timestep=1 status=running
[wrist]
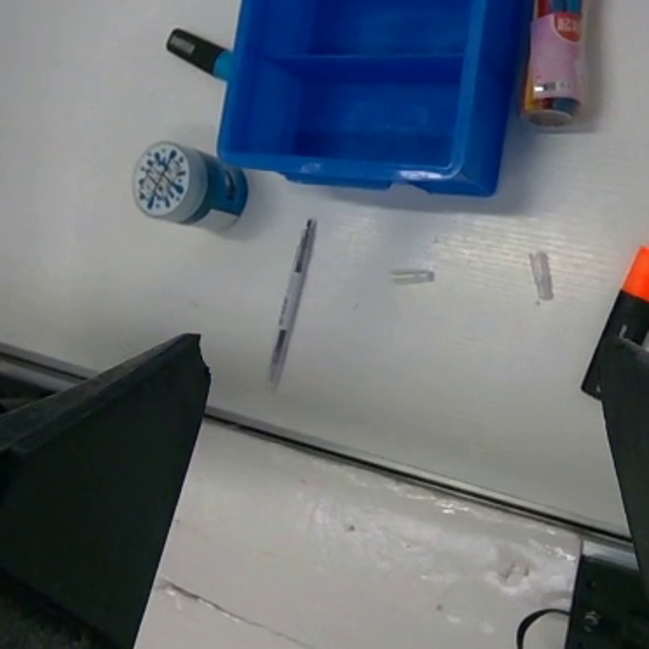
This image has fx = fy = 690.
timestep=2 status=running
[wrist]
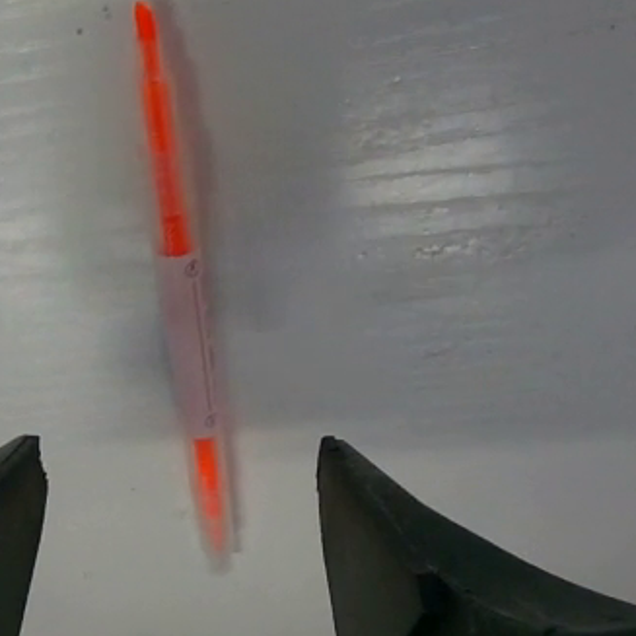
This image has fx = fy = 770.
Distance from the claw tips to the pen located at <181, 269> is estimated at thirty-nine millimetres.
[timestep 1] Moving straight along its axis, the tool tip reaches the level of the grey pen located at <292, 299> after two hundred sixty-one millimetres.
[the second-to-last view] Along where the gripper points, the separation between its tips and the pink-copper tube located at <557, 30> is three hundred thirty-one millimetres.
